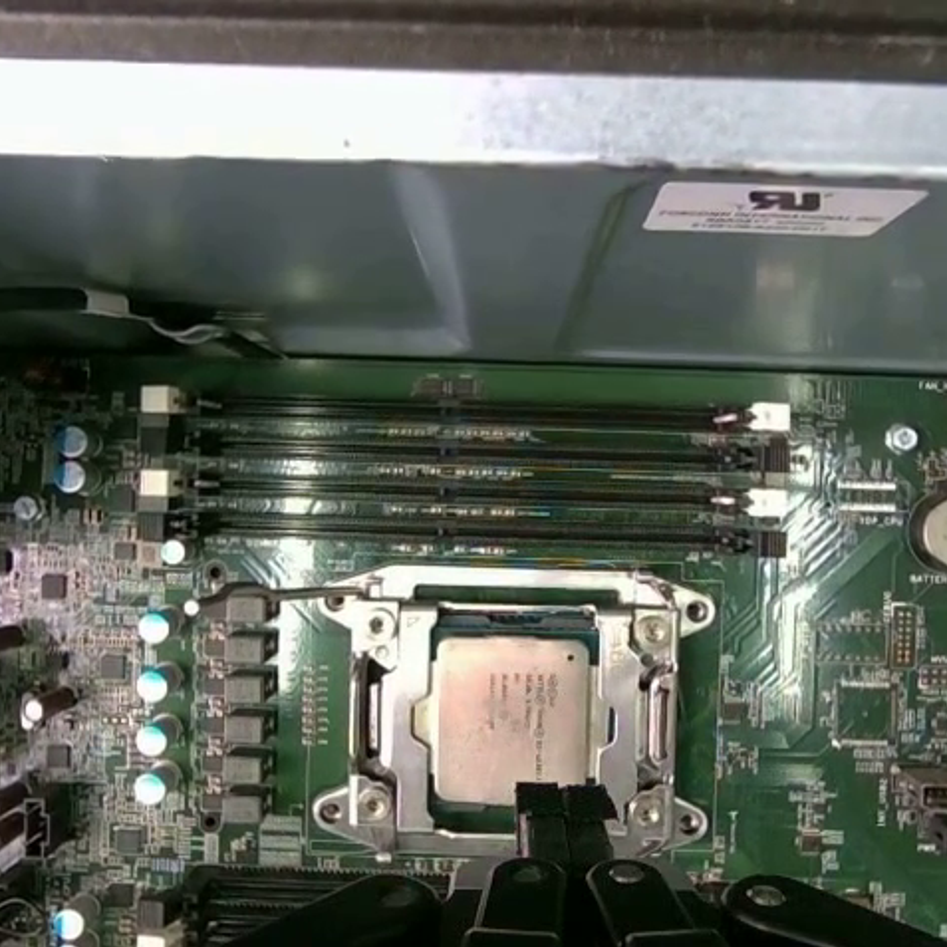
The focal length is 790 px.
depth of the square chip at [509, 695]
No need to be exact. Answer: 20 cm.
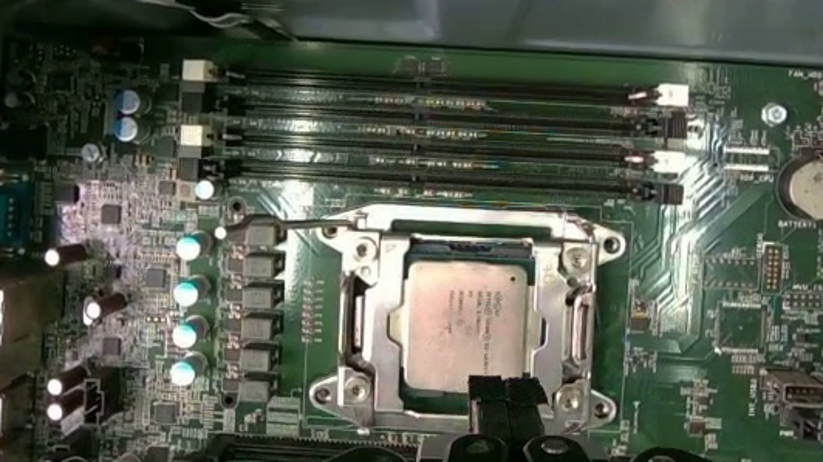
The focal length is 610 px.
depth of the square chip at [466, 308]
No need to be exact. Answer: 20 cm.
